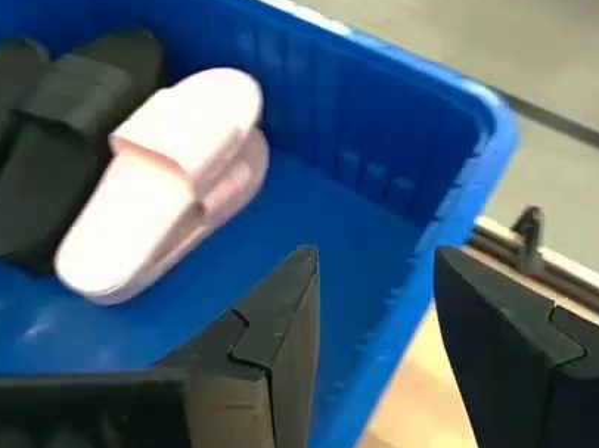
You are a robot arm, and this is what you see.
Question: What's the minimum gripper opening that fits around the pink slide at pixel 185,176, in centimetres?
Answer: 13.2

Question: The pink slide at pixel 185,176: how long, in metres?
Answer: 0.243

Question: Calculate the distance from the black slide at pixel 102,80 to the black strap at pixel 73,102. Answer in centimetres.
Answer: 3.4

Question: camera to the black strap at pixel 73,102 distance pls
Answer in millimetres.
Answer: 445

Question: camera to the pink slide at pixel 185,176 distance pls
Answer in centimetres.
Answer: 43.4

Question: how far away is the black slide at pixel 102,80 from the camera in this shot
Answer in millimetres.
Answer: 459

